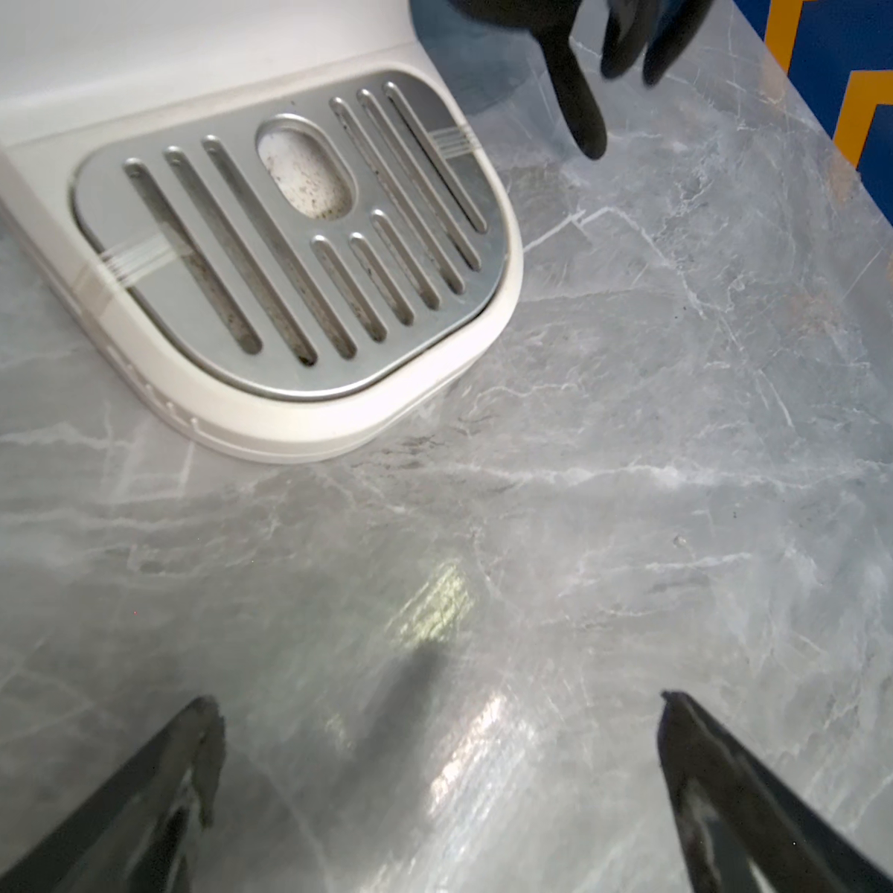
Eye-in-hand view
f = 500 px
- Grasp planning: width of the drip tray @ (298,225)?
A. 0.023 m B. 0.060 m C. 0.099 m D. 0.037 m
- C.
